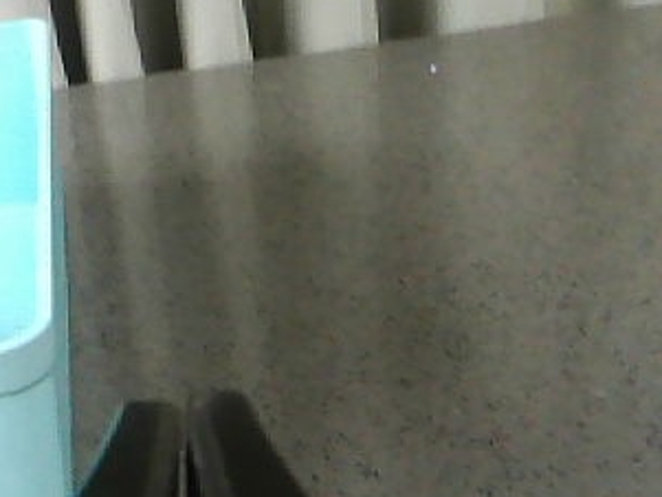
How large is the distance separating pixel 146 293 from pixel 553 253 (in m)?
0.19

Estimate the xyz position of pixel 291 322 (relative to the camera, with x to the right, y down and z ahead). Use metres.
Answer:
(-0.017, 0.032, 0.466)

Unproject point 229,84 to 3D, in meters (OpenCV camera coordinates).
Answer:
(-0.069, -0.112, 0.729)

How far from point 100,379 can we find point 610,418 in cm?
19.5

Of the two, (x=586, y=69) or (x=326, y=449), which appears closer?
(x=326, y=449)

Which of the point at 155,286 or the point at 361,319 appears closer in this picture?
the point at 361,319

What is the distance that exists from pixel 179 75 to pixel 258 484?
2.247 feet

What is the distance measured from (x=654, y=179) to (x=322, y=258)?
178 mm

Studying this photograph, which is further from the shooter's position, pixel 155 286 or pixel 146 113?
pixel 146 113

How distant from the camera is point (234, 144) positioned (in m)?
0.64

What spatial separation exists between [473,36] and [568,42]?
0.07 meters

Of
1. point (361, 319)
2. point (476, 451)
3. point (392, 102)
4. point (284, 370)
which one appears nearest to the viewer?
point (476, 451)

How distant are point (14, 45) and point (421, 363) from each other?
26.7 cm

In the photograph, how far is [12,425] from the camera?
0.28m

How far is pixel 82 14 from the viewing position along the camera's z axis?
29.23 inches

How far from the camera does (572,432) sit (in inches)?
15.54

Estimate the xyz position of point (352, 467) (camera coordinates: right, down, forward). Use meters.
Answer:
(0.007, 0.076, 0.383)

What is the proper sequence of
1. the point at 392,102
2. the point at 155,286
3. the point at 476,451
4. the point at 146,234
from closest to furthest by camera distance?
the point at 476,451, the point at 155,286, the point at 146,234, the point at 392,102

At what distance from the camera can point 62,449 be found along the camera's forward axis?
295 millimetres

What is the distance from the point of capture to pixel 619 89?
0.67 metres

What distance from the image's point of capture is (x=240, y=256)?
1.704 feet

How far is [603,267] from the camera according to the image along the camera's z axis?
49.3cm

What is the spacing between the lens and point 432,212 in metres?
0.55
